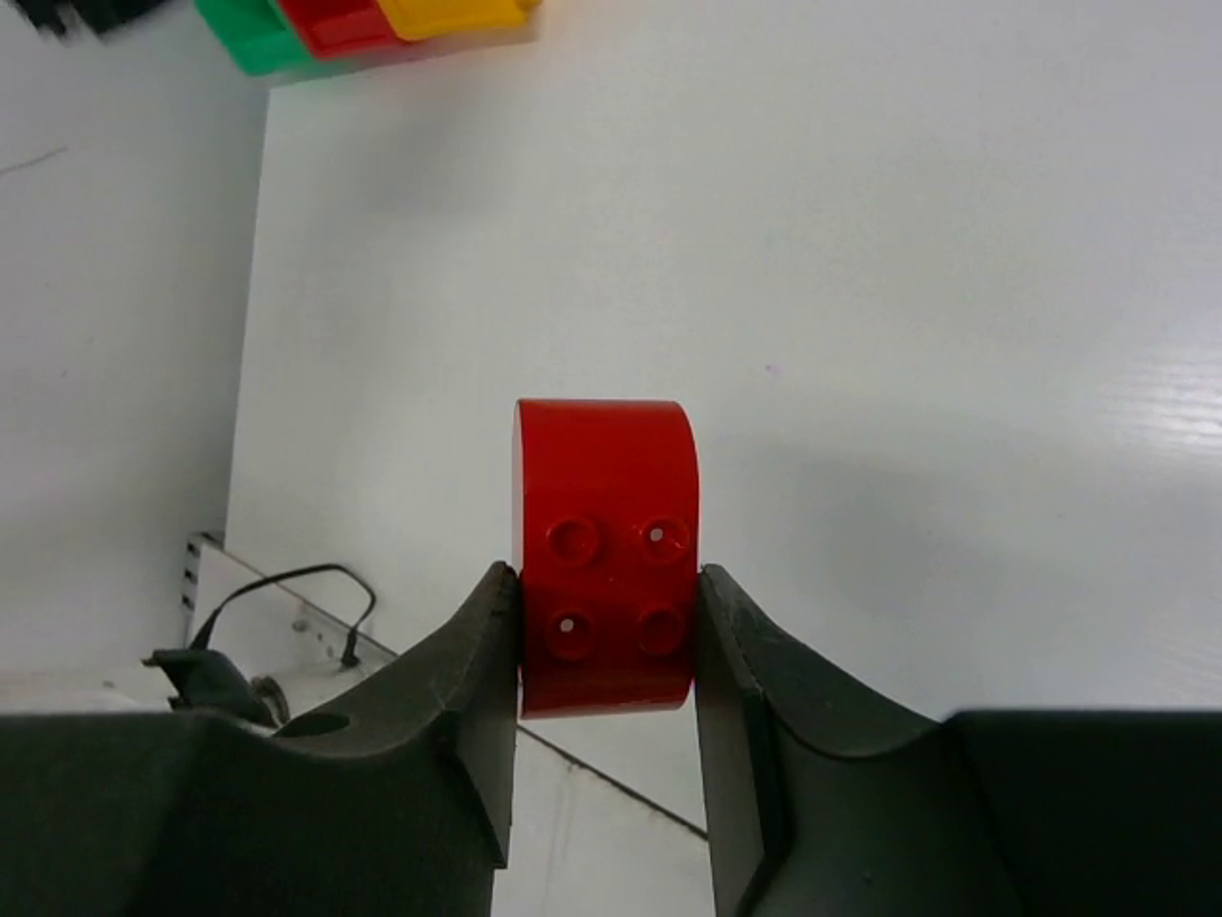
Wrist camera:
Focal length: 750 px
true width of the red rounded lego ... 32 mm
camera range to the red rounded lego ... 133 mm
